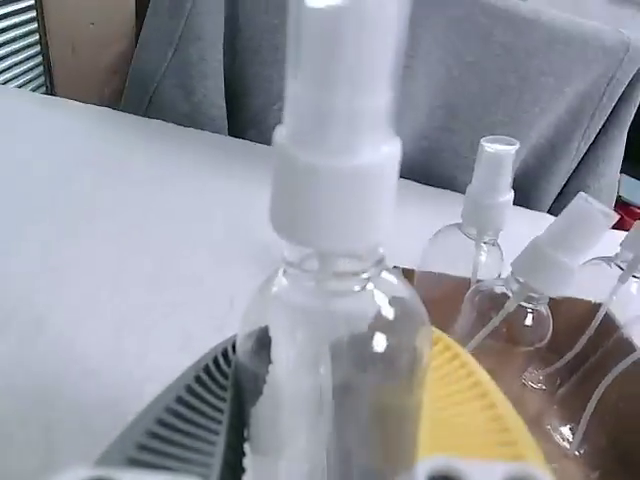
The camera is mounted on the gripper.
Operator: Is the bottle seen at <335, 350> less than 10 cm from the camera?
Robot: yep
Operator: The spot at pixel <413, 35> is how far from the camera (centimeters)? Roughly is fine.
Robot: 43
Operator: Which is farther out, the spot at pixel <61, 402> or the spot at pixel <24, 121>?
Robot: spot at pixel <24, 121>
Operator: Out of the spot at pixel <324, 45> and the spot at pixel <127, 333>, which one is the farther away?
Robot: spot at pixel <127, 333>
Operator: For this image, determine the depth of the spot at pixel <533, 166>. Use centimeters. Roughly is fine.
Robot: 52
Operator: What distance is there between the bottle seen at <335, 350> and the spot at pixel <127, 333> (centimeters)? Roughly is fine.
Robot: 21
Operator: camera to the spot at pixel <354, 416> distance pls
Use centimeters. Roughly is fine.
Robot: 9
